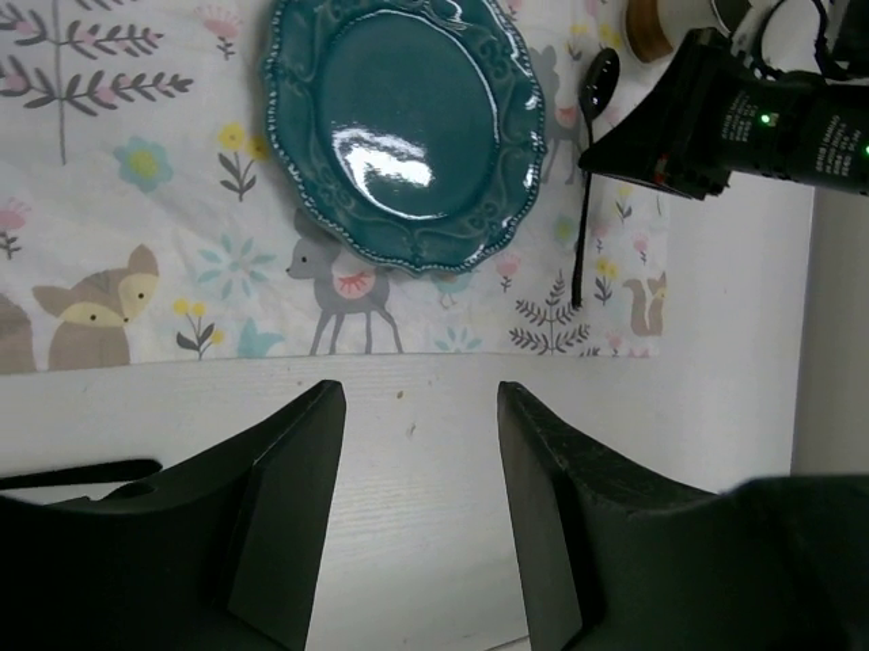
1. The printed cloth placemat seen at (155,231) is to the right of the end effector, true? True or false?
False
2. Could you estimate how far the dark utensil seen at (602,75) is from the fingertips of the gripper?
15.0 inches
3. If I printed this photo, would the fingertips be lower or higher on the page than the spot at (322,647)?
Higher
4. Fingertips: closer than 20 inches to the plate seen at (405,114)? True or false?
True
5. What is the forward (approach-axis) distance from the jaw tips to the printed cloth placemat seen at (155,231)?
5.3 inches
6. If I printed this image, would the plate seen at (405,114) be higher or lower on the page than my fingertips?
Higher
